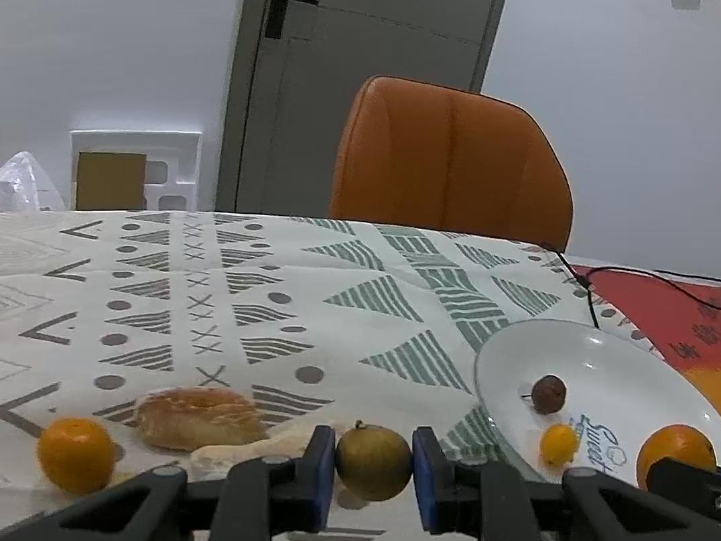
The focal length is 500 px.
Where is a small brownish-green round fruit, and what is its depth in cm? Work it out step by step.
Location: (372, 454)
Edges: (356, 496), (389, 430)
Span in the image = √((389 − 356)² + (496 − 430)²) = 74 px
Actual span ≈ 2.0 cm
Depth = focal length × actual span / span in the image = 500 × 2.0 / 74 = 13.5 cm
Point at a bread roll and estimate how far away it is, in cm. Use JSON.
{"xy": [181, 418], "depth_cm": 24.3}
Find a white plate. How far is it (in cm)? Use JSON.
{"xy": [624, 391], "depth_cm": 35.2}
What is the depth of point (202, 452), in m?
0.232
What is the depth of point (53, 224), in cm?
41.4
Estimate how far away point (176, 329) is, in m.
0.321
